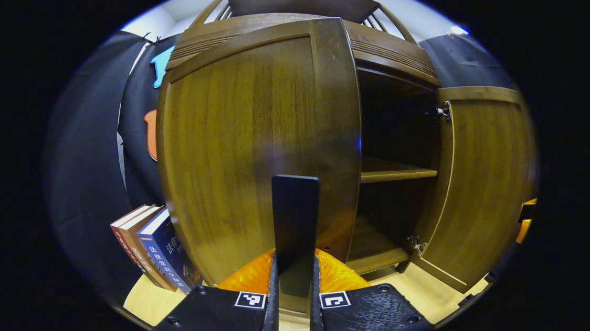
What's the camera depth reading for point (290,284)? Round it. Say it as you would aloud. Four inches
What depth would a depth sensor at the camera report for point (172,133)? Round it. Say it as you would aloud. Seven inches
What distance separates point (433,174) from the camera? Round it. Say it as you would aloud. Eleven inches
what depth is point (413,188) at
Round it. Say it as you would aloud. Fourteen inches
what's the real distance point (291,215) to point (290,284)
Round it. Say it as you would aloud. Three inches
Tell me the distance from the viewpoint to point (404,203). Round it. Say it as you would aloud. Sixteen inches
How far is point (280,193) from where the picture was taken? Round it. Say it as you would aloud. Four inches
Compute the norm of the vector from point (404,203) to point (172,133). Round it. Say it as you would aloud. Twenty-two inches
